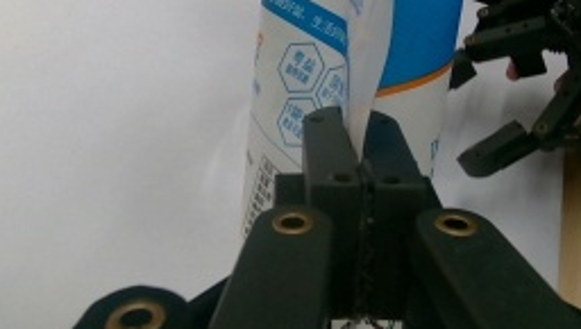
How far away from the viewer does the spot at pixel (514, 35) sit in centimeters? 29.2 cm
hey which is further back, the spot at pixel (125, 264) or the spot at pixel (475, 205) The spot at pixel (475, 205)
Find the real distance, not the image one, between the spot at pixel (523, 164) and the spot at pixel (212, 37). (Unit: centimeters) 24.7 cm
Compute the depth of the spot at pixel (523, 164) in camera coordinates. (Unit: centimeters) 33.4 cm
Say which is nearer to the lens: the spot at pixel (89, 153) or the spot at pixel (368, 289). The spot at pixel (368, 289)
